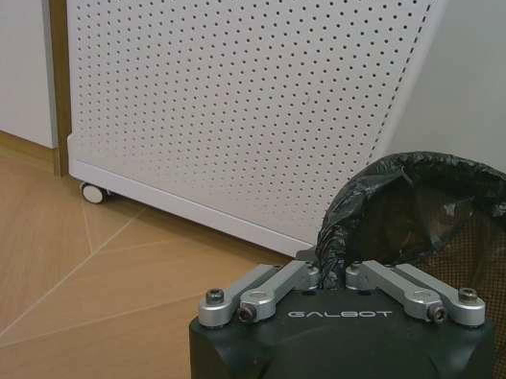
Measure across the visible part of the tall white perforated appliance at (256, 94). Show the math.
Real span: about 55.9 cm
Edge pixels: (71, 94), (408, 94)
Apparent span = 408 - 71 = 337 px
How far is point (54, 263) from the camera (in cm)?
62.0
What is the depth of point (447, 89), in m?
1.017
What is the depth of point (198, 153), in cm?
64.5
